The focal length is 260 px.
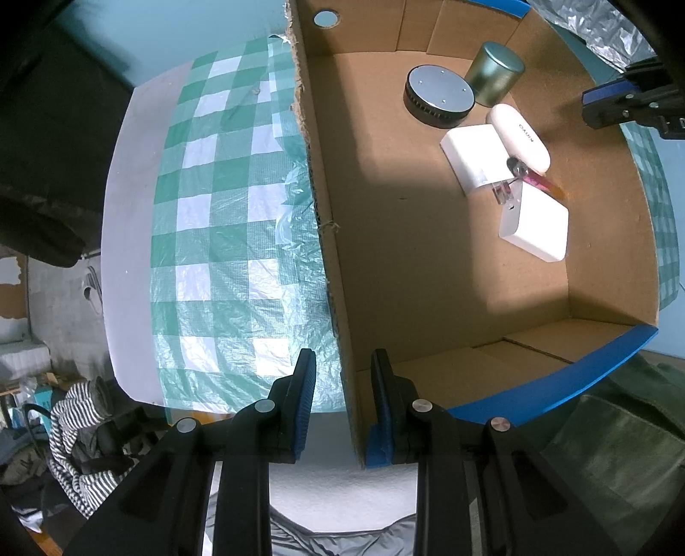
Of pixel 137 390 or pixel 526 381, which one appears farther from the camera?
pixel 137 390

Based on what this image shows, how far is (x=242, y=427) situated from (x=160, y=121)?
1.003 ft

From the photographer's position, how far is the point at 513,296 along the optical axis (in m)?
0.188

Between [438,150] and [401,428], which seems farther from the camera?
[438,150]

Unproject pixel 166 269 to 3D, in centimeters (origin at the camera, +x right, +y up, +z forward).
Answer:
(-15.1, 1.6, 19.2)

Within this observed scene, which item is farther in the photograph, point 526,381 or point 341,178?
point 341,178

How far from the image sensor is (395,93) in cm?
18.8

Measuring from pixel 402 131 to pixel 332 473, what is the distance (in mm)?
622

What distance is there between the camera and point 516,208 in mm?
164

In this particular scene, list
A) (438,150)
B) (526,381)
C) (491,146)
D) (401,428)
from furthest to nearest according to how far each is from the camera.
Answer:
(438,150)
(491,146)
(526,381)
(401,428)

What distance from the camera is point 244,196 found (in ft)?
0.627

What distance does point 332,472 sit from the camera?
1.573 ft

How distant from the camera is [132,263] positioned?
0.633 feet

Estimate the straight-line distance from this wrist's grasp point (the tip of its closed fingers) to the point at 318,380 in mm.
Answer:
73

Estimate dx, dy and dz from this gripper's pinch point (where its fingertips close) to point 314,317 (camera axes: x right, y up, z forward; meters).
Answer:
(-0.019, 0.013, 0.060)

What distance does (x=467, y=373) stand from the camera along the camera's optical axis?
0.440 feet

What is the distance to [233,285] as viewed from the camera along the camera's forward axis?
19.1 centimetres

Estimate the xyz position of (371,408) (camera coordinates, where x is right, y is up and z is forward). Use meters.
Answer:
(0.015, -0.058, 0.116)

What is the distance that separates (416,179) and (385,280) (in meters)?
0.084

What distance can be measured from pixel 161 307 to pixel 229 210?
0.105m

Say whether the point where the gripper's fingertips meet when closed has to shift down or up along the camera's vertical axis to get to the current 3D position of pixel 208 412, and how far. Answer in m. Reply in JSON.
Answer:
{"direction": "down", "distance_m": 0.075}

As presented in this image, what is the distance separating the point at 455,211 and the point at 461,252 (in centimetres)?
3.3

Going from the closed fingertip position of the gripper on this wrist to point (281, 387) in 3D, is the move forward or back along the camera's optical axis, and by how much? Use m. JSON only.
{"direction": "back", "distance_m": 0.034}

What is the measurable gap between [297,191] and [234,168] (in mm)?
62

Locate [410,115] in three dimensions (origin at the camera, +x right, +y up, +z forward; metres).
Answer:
(0.061, 0.151, 0.188)

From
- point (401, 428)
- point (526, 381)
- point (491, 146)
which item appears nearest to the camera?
point (401, 428)

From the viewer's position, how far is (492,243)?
0.619 ft
